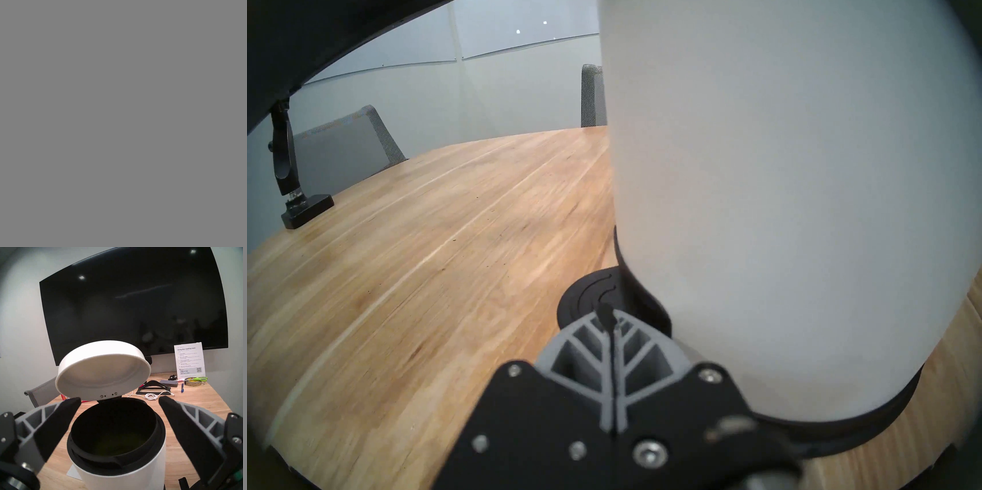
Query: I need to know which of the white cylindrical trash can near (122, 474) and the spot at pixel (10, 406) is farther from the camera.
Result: The spot at pixel (10, 406)
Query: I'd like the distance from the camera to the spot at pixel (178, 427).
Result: 79 millimetres
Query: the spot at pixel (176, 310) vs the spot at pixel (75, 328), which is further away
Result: The spot at pixel (75, 328)
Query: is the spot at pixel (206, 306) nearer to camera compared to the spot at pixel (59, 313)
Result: Yes
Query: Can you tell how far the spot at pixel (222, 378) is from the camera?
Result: 1022 millimetres
